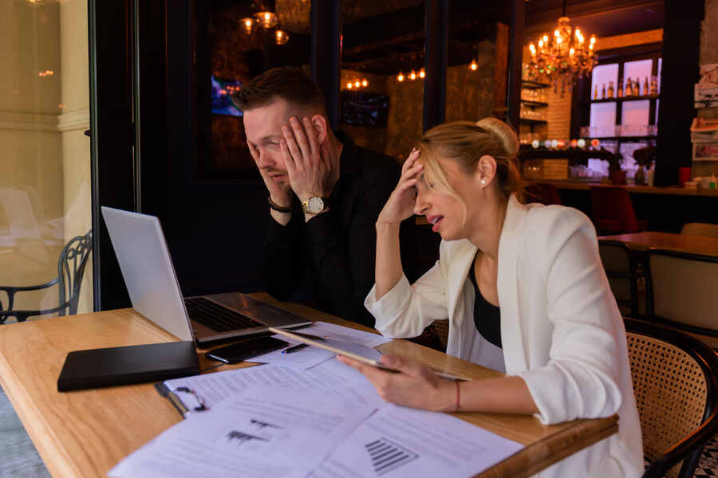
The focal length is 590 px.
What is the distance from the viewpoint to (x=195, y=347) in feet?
4.04

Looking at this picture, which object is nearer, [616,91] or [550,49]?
[550,49]

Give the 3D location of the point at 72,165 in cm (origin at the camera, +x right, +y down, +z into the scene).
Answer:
(-114, -29, 236)

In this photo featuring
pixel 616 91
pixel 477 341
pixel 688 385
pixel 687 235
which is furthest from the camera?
pixel 616 91

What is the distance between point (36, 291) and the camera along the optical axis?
7.85 feet

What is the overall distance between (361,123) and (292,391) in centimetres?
251

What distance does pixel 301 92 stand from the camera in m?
1.83

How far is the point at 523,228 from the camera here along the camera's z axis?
124 cm

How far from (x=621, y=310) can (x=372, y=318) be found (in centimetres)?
214

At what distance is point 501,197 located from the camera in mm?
1402

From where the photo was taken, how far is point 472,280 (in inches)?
58.9

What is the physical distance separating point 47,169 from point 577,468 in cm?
217

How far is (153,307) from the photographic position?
1420 millimetres

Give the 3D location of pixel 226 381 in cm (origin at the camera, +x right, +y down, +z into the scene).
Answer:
(-24, 26, 107)

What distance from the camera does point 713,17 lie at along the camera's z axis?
23.3 ft

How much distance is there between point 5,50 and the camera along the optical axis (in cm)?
222

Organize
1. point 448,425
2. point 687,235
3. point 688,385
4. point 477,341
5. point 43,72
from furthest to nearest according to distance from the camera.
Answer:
point 687,235 → point 43,72 → point 477,341 → point 688,385 → point 448,425

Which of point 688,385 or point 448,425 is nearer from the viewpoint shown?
point 448,425

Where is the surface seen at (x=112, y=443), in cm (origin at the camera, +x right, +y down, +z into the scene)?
(-35, 29, 84)

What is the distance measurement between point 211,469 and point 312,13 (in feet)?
8.51

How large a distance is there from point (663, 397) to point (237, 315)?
102 centimetres

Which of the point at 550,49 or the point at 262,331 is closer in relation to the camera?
the point at 262,331

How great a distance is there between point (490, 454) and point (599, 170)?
1101cm
